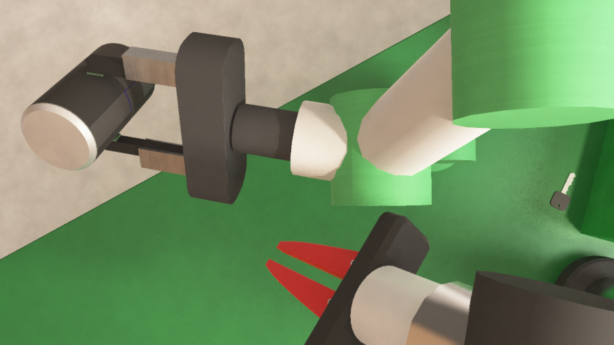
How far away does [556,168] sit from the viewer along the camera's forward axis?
77.7cm

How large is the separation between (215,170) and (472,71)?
265mm

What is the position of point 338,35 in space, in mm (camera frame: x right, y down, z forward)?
(83, -357, 1428)

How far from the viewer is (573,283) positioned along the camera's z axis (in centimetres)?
73.6

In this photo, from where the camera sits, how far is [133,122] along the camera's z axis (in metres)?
1.435

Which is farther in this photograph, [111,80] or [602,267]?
[602,267]

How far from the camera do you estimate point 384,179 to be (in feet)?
1.376

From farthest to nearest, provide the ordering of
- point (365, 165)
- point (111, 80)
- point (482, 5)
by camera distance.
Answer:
1. point (111, 80)
2. point (365, 165)
3. point (482, 5)

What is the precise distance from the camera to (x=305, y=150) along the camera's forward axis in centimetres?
44.0

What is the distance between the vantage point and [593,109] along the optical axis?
25.2cm

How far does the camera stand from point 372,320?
367 millimetres

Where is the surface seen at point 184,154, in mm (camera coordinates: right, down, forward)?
(-105, -16, 471)

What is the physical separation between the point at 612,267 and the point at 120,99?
2.147 feet

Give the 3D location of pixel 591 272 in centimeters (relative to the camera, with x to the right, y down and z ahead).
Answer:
(38.0, 13.4, 73.6)

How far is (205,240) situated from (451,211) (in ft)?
1.154

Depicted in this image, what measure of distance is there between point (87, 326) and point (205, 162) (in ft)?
1.482

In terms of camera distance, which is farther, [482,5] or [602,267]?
[602,267]

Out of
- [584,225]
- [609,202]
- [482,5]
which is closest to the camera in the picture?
[482,5]

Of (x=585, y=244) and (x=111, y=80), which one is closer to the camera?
(x=111, y=80)

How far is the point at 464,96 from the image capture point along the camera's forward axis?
0.274 metres

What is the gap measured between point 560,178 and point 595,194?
0.161ft

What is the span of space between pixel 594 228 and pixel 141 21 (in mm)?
1182

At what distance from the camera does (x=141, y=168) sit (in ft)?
4.691
